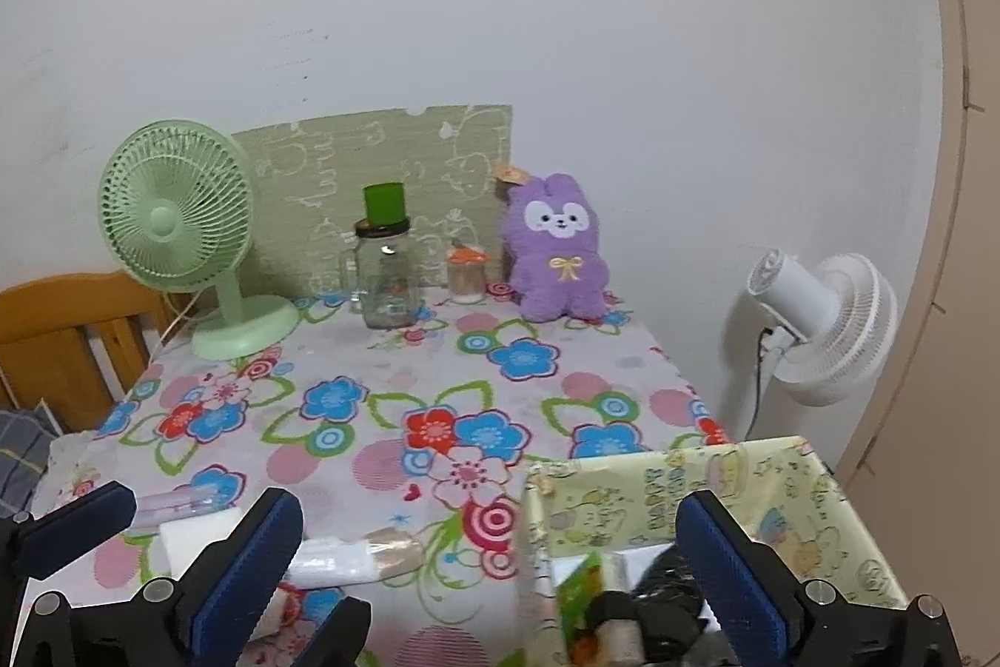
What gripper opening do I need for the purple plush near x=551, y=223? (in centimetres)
12.0 centimetres.

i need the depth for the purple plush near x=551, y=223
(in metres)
0.588 metres.

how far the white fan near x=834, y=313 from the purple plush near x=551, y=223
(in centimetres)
49.7 centimetres.

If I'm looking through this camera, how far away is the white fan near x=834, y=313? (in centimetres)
58.8 centimetres.

